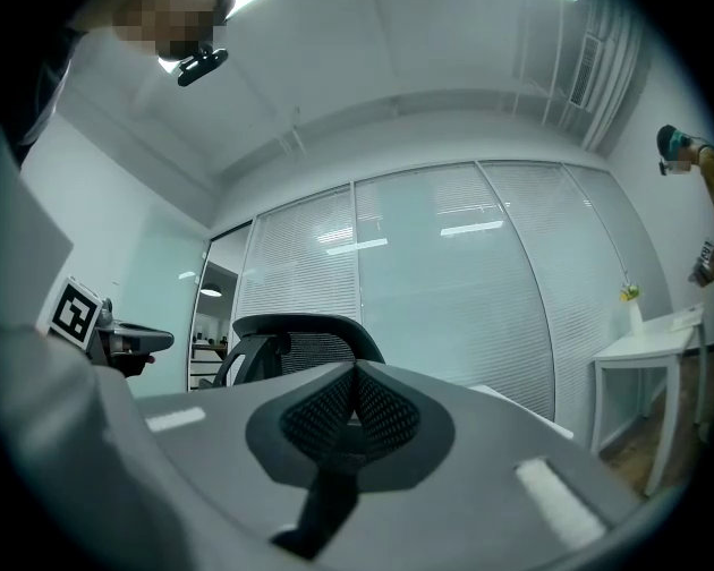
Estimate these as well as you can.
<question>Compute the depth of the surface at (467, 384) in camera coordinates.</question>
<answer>Roughly 0.72 m.</answer>
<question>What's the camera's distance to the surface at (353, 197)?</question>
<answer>Roughly 1.27 m.</answer>
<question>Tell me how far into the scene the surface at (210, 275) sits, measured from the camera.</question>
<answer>Roughly 1.76 m.</answer>
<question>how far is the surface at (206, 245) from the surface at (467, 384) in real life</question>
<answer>Roughly 2.92 m.</answer>
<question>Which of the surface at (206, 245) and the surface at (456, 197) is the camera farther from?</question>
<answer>The surface at (206, 245).</answer>
